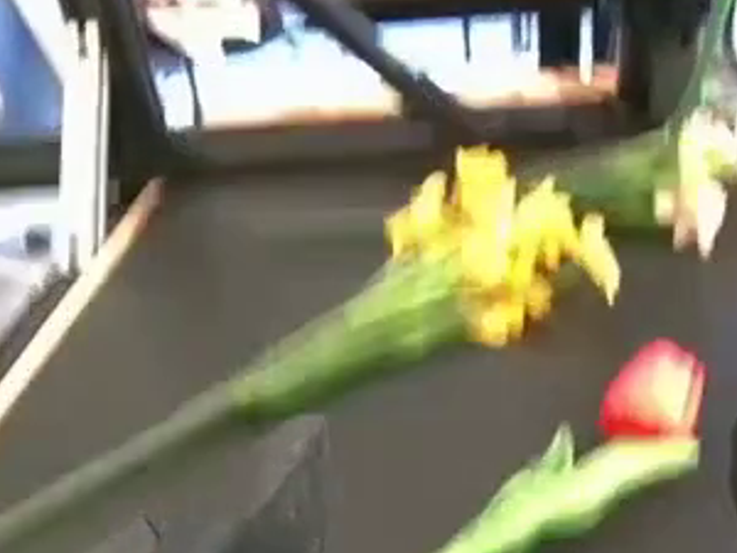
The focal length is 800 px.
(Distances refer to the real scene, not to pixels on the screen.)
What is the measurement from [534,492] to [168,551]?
0.21m

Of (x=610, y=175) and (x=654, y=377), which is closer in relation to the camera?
(x=654, y=377)

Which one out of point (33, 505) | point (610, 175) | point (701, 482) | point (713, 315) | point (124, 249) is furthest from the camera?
point (124, 249)

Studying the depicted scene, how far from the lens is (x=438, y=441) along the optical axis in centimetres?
31.8

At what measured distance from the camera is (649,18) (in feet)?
1.61

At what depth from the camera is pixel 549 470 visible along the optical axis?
26.9cm

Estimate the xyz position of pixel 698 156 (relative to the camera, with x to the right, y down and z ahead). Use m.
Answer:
(0.195, -0.071, 0.452)

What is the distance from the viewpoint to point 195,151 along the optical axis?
1.936ft

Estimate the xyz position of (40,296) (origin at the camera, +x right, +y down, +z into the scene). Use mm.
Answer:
(-180, 12, 471)

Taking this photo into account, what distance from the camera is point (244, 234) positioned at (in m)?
0.50

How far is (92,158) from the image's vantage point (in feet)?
1.74

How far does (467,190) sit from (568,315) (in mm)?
98

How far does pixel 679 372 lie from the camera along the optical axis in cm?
28.3

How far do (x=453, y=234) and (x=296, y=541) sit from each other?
0.33m

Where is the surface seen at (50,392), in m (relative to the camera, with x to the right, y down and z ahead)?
(-0.144, 0.054, 0.387)

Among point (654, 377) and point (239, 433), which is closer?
point (654, 377)

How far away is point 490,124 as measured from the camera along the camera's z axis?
21.94 inches

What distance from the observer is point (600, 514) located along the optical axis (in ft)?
0.89

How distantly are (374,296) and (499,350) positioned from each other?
0.06 meters

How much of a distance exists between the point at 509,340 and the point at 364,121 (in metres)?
0.28

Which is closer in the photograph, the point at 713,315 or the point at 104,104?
the point at 713,315

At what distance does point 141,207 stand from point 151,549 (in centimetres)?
50.7

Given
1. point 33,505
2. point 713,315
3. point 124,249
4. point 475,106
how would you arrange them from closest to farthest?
point 33,505, point 713,315, point 124,249, point 475,106
